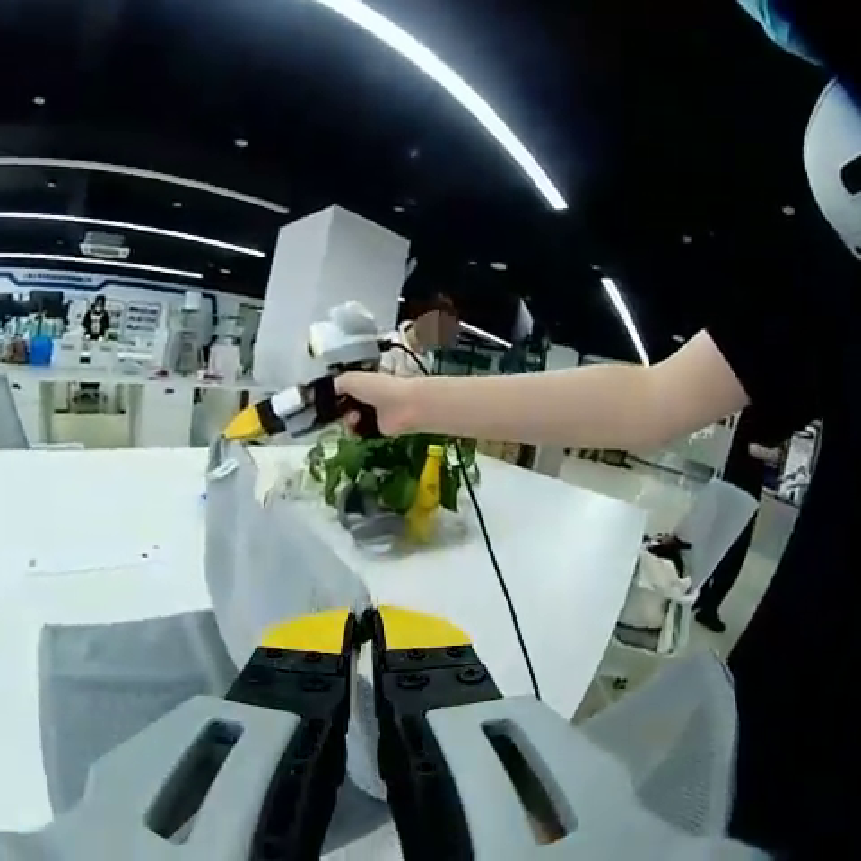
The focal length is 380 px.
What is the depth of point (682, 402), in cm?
24.3
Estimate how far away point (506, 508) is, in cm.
110.7
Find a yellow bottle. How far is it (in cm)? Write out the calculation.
Position in the image: (420, 515)
Edge pixels: (415, 542), (438, 444)
Apparent size = √((438 − 415)² + (542 − 444)²) = 101 px
Physical size ≈ 20.8 cm
Depth = focal length × physical size ÷ apparent size = 380 × 20.8 ÷ 101 = 78.3 cm
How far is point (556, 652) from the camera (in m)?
0.451
